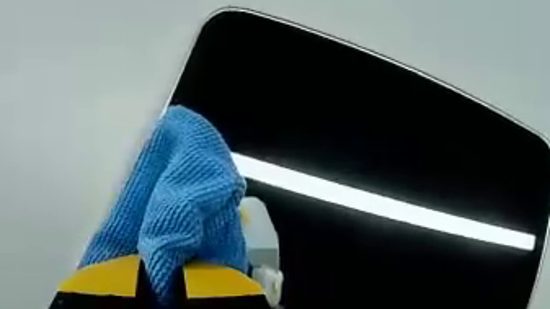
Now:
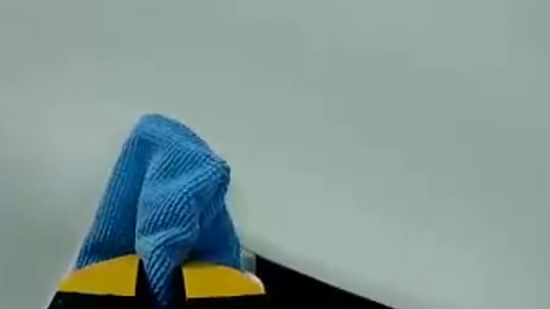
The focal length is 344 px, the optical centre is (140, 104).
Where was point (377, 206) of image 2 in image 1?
[405, 17]
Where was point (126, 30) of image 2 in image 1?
out of view
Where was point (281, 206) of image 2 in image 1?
[328, 13]
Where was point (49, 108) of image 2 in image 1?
out of view
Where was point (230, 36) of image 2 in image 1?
out of view
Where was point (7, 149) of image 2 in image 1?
[81, 4]
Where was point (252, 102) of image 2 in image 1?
out of view
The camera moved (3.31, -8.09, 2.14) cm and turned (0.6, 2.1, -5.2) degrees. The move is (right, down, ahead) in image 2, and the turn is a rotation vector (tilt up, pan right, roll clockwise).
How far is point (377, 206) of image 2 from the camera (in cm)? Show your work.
Same point in image 1: (405, 17)
Lens distortion: too large to triangulate
Depth: about 12.7 cm
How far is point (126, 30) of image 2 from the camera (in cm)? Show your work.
Same point in image 1: out of view, so can't triangulate
Depth: about 17.9 cm
